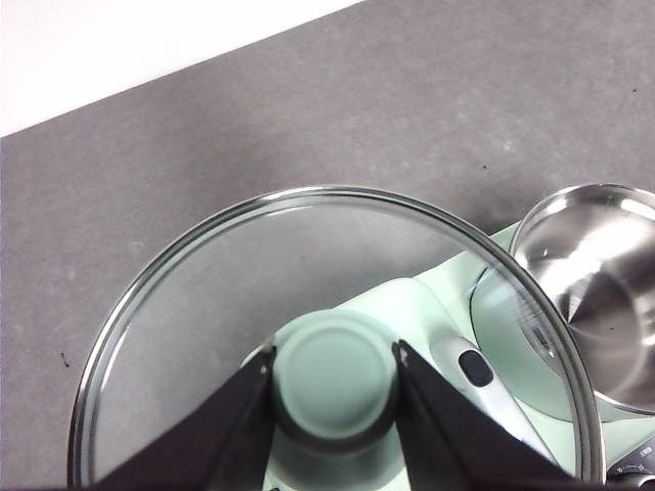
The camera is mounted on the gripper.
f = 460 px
<question>The spot at pixel column 335, row 40 and the spot at pixel column 602, row 217: which one is nearer to the camera?</question>
<answer>the spot at pixel column 602, row 217</answer>
<question>What's farther from the viewpoint: the spot at pixel column 47, row 386 or the spot at pixel column 280, row 405?</question>
<answer>the spot at pixel column 47, row 386</answer>
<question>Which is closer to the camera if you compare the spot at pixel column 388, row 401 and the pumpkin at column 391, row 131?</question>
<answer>not in this picture</answer>
